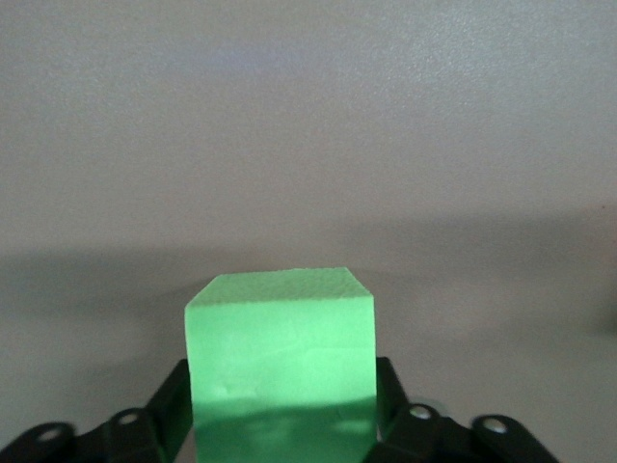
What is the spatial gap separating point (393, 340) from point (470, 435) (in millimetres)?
76

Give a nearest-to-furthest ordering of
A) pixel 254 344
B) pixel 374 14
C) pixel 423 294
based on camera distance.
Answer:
1. pixel 254 344
2. pixel 374 14
3. pixel 423 294

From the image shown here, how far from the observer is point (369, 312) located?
0.396 ft

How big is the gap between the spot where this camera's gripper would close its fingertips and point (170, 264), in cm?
7.0

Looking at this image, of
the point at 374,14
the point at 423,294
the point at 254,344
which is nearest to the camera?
the point at 254,344

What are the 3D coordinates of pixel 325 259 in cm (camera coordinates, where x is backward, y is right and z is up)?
(-17.0, 0.7, -1.2)

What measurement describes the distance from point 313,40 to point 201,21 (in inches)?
1.80

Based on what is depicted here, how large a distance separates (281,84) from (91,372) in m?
0.160

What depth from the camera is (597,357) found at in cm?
18.6

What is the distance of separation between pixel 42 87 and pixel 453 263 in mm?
193

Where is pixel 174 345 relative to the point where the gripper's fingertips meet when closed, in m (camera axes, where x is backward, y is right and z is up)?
(-0.011, -0.054, 0.007)

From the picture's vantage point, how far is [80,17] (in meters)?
0.148

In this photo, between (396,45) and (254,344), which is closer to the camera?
(254,344)

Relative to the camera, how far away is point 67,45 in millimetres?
150

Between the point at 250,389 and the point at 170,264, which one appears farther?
the point at 170,264

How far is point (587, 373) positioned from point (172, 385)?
0.649ft

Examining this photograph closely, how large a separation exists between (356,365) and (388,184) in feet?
0.265

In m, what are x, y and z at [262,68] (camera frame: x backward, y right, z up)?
(-0.154, -0.020, 0.068)

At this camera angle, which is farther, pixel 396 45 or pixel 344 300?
pixel 396 45

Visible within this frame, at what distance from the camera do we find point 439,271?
0.174 meters

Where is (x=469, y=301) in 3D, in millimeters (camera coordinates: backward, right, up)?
(-178, 76, -33)

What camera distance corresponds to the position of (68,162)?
0.158m

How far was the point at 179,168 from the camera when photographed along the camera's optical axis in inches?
6.31

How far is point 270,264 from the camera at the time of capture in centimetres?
17.0

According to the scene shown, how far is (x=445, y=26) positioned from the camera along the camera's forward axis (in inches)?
6.09

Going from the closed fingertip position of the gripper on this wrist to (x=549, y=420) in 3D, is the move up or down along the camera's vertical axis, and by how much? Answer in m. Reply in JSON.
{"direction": "down", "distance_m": 0.037}

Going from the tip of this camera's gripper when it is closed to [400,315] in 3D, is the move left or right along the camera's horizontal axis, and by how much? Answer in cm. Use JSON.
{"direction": "right", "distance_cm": 5.4}
